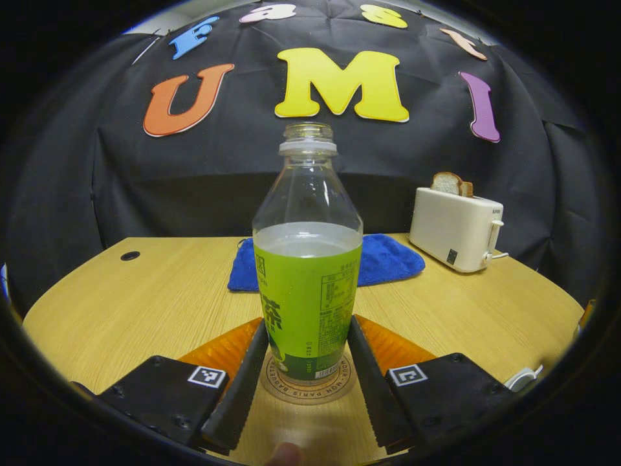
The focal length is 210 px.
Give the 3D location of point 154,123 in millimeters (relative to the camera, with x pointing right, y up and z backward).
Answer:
(-447, 363, -386)

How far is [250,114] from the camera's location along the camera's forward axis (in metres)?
0.401

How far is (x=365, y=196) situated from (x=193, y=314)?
16.80 inches

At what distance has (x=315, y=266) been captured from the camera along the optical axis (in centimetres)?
8.7

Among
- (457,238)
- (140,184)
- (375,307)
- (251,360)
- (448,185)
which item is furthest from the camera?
(140,184)

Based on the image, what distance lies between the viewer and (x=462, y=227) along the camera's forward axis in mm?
296

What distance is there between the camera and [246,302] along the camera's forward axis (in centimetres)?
25.3

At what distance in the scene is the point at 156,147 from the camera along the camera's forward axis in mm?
404

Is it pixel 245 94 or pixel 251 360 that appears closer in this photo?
pixel 251 360

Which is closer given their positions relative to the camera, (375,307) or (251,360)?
(251,360)

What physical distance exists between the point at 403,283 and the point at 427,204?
214mm

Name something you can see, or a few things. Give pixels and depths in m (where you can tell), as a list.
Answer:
- round coaster [306, 391]: 0.118 m
- clear water bottle [307, 285]

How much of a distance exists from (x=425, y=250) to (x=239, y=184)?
0.449 metres

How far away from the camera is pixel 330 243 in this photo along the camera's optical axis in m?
0.089

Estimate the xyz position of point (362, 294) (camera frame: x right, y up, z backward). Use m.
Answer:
(0.074, -0.098, -0.275)

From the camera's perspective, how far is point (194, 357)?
0.256ft

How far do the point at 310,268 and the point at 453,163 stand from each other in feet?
1.931

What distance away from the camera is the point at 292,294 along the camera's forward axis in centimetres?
9.1
